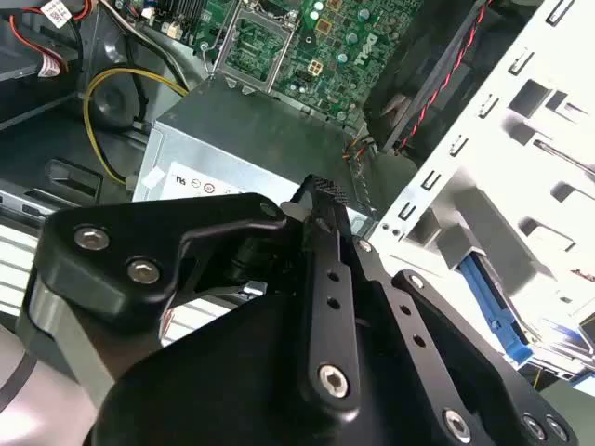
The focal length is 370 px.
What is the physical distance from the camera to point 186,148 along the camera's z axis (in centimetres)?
20.8

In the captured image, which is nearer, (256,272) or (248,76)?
(256,272)

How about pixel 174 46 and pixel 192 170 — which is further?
pixel 174 46

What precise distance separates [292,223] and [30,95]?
26.8 cm

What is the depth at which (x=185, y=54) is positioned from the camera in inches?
12.54

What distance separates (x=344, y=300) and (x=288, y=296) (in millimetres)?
14

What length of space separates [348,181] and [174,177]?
4.52 inches

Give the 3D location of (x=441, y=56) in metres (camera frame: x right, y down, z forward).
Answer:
(0.071, -0.081, 0.178)

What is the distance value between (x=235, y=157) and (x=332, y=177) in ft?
0.23

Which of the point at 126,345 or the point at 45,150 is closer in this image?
the point at 126,345

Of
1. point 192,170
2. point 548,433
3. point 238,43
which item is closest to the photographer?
point 548,433

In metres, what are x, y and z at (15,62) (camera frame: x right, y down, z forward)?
(-0.190, -0.108, 0.247)

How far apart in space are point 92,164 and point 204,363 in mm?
282

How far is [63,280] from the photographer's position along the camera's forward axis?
0.07m

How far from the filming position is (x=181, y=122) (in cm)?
21.3

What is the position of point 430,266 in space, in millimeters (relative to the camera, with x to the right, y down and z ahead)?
(163, 54, 445)

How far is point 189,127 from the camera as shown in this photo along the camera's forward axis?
0.21 m

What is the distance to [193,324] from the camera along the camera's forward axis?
522mm

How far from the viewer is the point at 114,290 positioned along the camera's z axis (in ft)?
0.21

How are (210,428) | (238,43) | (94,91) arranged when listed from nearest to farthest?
(210,428) < (238,43) < (94,91)

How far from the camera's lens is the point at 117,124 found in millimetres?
355

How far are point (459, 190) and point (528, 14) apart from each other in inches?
9.58

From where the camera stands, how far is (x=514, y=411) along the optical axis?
7.9 centimetres
